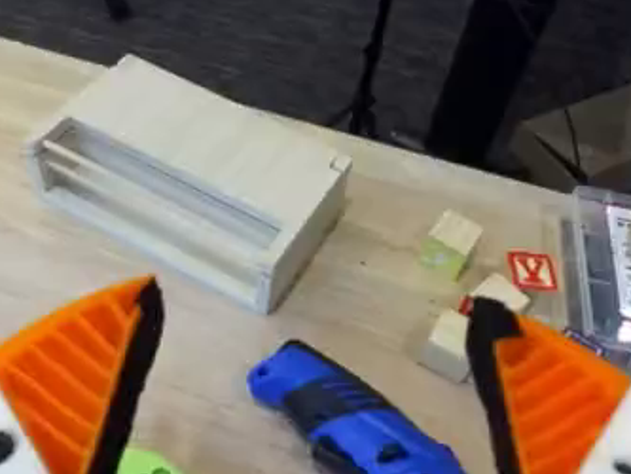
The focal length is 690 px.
Q1. the depth at the spot at pixel x=438, y=141 (m)?
A1. 1.67m

Q2. Now find how far the spot at pixel x=438, y=141 is from the spot at pixel x=211, y=4. In m, please.
A2. 0.91m

Q3. Check: the spot at pixel x=277, y=137 nearer than 1.1m to camera?
A3. yes

Q4. Given 0.9m, is the spot at pixel x=211, y=4 nearer the camera than that?
A4. no

